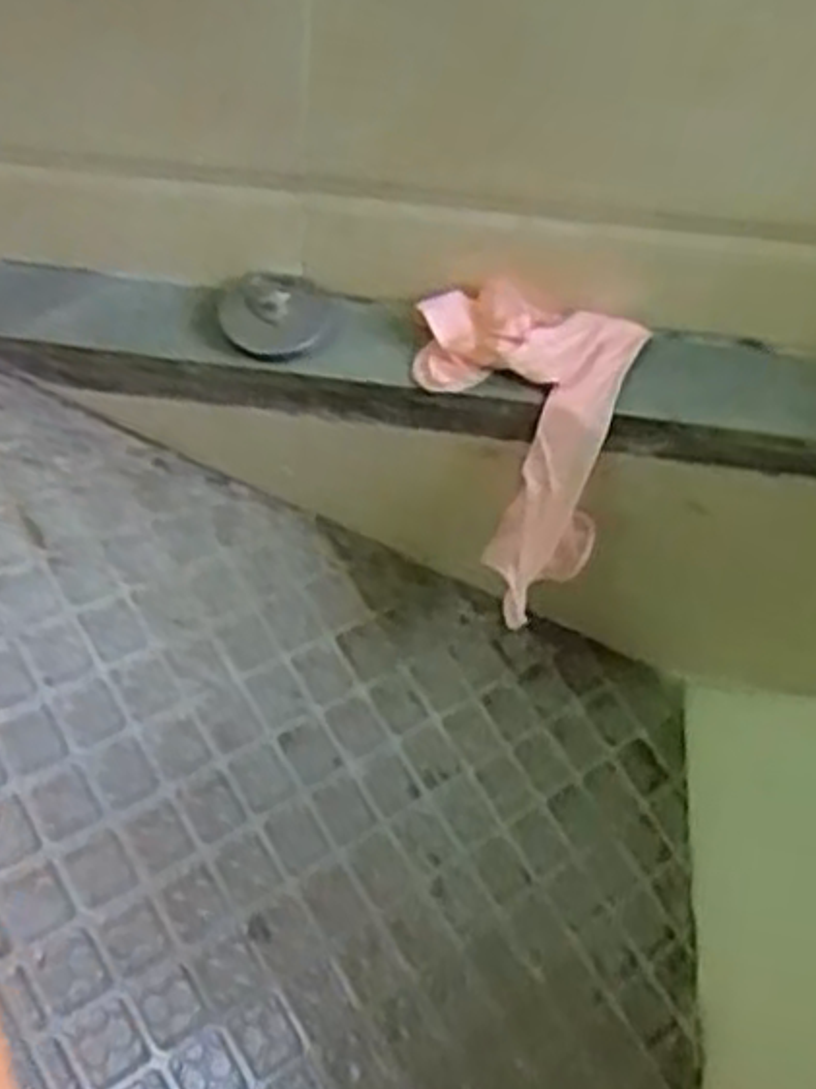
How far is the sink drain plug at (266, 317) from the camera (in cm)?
51.8
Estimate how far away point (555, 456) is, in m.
0.476
